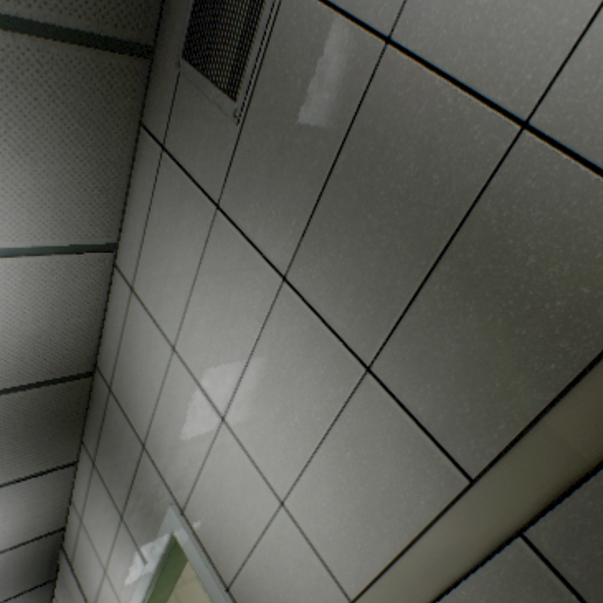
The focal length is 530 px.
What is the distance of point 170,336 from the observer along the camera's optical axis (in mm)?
2658

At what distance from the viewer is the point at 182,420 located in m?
2.68

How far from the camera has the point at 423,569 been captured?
5.20ft

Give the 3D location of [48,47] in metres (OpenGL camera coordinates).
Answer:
(-0.98, 0.97, -2.15)

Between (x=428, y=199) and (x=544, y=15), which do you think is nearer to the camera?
(x=544, y=15)

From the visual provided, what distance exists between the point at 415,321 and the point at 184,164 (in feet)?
4.38

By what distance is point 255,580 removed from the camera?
2.37 metres

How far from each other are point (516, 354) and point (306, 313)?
0.77m

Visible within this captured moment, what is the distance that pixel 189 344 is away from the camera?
2538mm

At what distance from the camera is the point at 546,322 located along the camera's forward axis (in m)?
1.31

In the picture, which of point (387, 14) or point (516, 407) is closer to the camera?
point (516, 407)

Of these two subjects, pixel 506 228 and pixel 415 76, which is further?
pixel 415 76

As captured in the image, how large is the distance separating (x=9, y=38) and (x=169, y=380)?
159cm

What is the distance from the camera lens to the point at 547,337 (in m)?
1.31

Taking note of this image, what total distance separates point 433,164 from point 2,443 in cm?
324

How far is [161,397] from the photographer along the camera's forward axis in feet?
9.26

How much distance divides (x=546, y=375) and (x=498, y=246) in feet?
1.13

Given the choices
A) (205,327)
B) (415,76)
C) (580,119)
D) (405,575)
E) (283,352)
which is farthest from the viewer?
(205,327)

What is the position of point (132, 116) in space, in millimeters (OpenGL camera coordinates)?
(-783, 836, -2541)

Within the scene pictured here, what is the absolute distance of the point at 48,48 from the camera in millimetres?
2158

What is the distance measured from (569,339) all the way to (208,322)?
1.54 meters

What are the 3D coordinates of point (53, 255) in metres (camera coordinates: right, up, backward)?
(-1.27, 0.22, -2.72)

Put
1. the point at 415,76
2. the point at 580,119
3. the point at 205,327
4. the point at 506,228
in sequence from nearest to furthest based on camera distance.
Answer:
the point at 580,119, the point at 506,228, the point at 415,76, the point at 205,327
